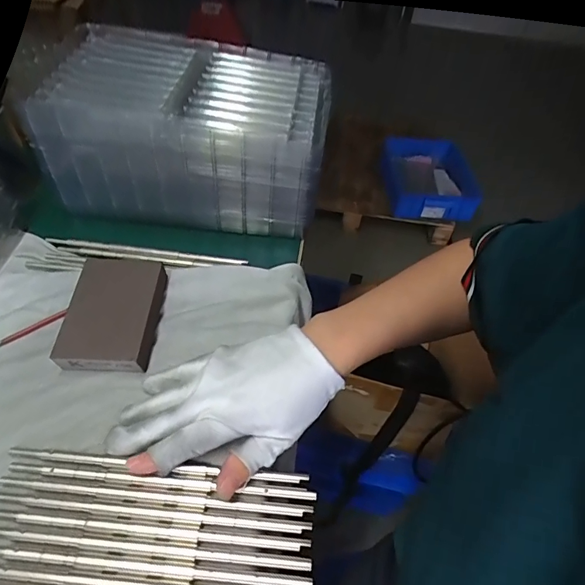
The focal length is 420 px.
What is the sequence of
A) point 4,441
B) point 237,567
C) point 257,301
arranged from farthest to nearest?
point 257,301 → point 4,441 → point 237,567

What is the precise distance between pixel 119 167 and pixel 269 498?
331 millimetres

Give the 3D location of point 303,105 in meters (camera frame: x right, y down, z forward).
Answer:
(0.011, -0.195, 0.436)

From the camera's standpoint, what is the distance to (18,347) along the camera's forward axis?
1.178 feet

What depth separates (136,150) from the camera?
0.392 m

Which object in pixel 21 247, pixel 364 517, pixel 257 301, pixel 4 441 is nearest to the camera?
pixel 4 441

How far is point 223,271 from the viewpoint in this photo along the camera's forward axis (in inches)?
15.80

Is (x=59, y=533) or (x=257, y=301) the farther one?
(x=257, y=301)

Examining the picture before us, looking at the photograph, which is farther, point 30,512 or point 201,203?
point 201,203

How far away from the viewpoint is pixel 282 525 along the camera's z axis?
275 millimetres

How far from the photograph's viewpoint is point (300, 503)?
0.284 meters

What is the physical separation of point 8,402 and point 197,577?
199 millimetres

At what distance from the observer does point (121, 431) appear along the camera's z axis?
30.4 cm

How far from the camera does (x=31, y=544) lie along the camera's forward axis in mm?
263

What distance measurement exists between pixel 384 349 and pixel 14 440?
0.286 m

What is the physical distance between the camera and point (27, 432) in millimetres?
311

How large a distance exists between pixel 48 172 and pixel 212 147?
0.593 ft

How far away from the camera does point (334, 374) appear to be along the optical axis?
1.001 feet

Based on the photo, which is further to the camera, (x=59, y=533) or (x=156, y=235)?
(x=156, y=235)

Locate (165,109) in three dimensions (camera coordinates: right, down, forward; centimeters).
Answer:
(-11.9, -17.1, 39.1)

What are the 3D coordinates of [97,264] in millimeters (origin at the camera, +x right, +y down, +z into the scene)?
(-173, -25, 370)

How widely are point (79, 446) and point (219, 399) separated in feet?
0.365

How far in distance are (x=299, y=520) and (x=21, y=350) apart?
0.886 feet
